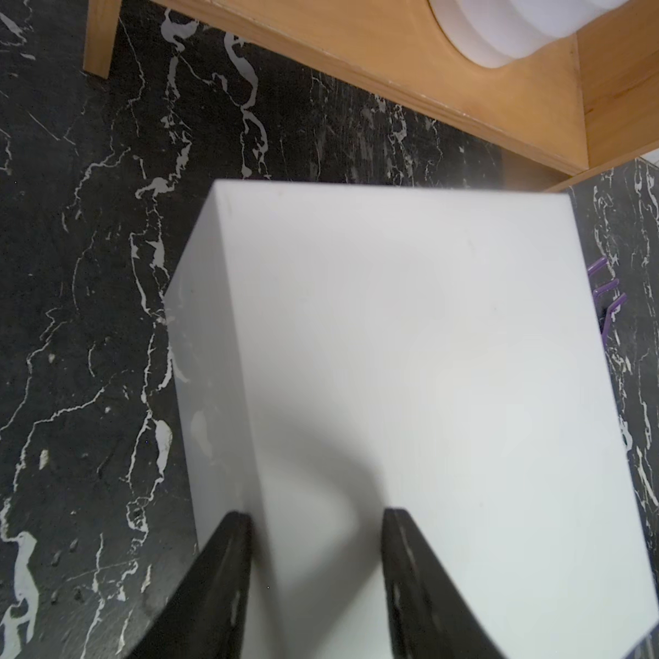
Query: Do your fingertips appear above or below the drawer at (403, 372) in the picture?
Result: below
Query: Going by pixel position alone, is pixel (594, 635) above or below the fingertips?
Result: below
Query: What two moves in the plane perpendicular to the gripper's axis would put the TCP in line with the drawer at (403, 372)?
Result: 25 mm to the right, then 27 mm up
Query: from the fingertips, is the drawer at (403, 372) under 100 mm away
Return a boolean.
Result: true
